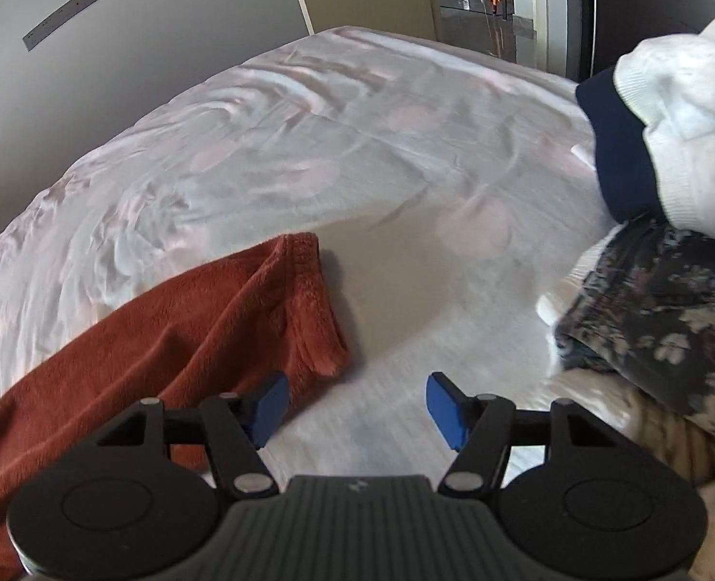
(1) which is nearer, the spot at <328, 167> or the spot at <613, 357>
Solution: the spot at <613, 357>
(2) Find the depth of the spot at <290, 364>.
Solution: 21.8 cm
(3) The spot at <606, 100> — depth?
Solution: 16.5 cm
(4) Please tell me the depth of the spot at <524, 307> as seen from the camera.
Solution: 22.8 cm
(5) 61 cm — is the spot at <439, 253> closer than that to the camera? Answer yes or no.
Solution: yes
